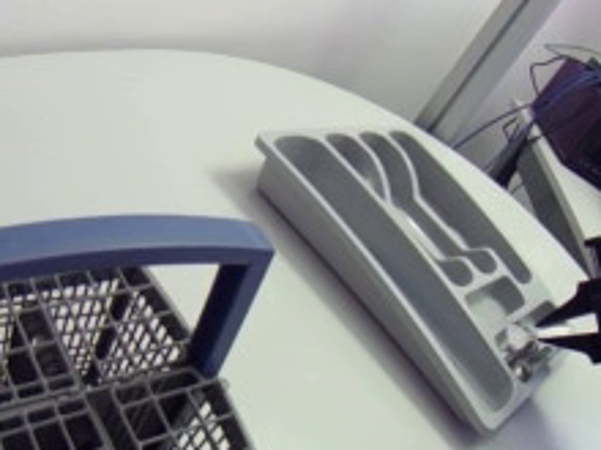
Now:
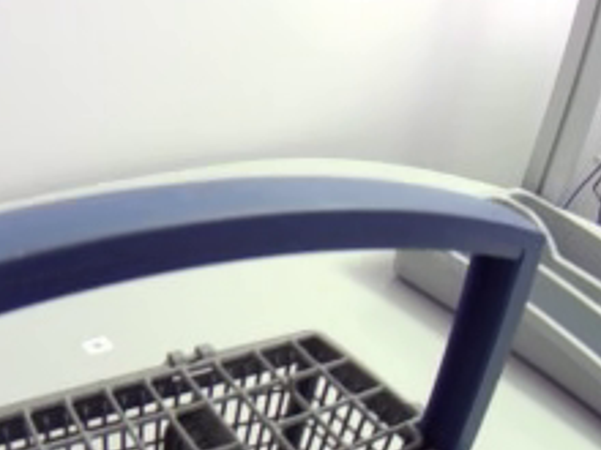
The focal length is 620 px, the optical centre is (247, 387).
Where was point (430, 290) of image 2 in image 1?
[281, 207]
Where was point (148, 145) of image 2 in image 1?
[69, 22]
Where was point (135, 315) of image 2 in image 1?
[20, 191]
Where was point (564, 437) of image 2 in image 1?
[361, 361]
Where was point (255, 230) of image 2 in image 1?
[48, 268]
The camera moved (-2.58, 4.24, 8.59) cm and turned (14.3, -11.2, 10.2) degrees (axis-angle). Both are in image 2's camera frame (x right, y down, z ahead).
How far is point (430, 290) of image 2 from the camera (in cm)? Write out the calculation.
In image 1: (281, 207)
Lens distortion: too large to triangulate
Depth by eye ≈ 52.7 cm
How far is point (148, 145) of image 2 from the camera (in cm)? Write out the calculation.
In image 1: (69, 22)
Lens distortion: too large to triangulate
Depth by eye ≈ 66.8 cm
